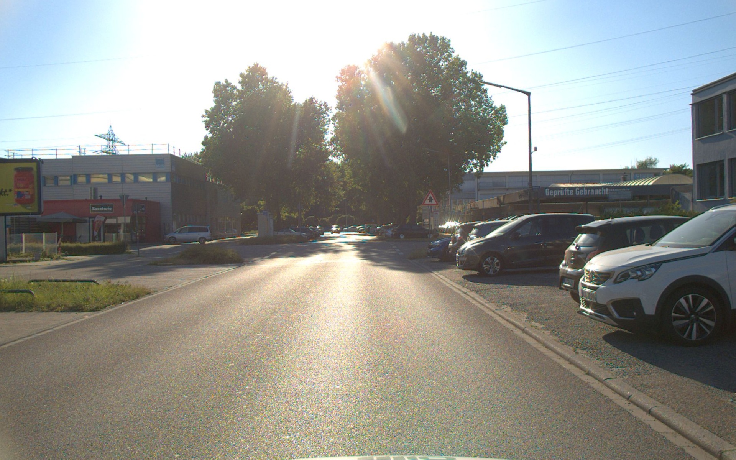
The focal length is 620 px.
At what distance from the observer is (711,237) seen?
777 cm

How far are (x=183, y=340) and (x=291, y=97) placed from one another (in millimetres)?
64035

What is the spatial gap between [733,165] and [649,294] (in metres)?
27.1

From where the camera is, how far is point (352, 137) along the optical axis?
65.9 metres

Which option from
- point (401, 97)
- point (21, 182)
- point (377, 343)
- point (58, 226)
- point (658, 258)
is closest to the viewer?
point (658, 258)

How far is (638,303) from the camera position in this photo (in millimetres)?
7454

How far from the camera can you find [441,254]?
2524cm

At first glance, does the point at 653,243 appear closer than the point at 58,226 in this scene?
Yes

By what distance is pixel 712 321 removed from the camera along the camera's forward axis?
7369 mm

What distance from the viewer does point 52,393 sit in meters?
6.24

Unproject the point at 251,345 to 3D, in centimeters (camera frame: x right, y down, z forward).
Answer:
(-161, 150, 815)

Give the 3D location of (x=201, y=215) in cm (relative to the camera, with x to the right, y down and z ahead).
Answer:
(-2115, -126, 7609)

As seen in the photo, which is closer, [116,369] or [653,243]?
[116,369]

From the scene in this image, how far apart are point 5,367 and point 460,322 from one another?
649 centimetres

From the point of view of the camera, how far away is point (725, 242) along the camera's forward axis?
7530mm

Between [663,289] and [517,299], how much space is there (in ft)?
18.6

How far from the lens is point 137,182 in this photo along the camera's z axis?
6354 cm

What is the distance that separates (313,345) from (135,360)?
2205 millimetres

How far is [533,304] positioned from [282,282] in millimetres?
8113

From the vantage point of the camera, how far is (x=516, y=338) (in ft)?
28.8

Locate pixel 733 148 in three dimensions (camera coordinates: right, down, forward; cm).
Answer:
(1736, -357, 2984)

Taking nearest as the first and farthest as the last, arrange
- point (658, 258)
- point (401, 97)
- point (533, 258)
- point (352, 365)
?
point (352, 365) < point (658, 258) < point (533, 258) < point (401, 97)

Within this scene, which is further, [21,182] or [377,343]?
[21,182]
